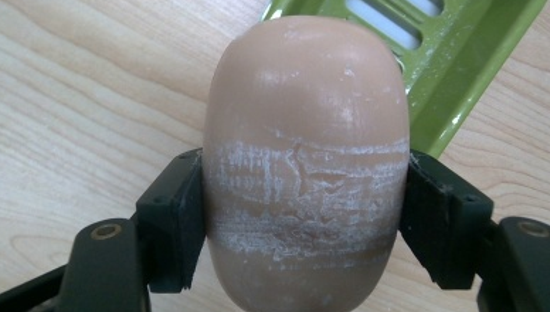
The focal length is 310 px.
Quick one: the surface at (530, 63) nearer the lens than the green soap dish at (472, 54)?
nope
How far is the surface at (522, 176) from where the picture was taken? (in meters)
about 0.173 metres
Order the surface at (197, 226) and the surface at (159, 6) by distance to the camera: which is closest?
the surface at (197, 226)
